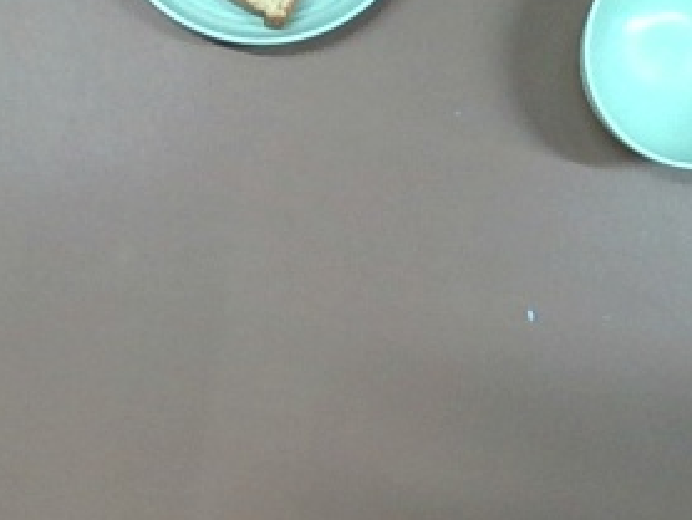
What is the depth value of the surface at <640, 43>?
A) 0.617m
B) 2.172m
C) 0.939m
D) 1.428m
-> A
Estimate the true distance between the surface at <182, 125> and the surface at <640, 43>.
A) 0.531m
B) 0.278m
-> B
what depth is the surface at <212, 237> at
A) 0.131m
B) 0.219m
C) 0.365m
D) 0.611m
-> D
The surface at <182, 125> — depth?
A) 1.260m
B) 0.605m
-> B
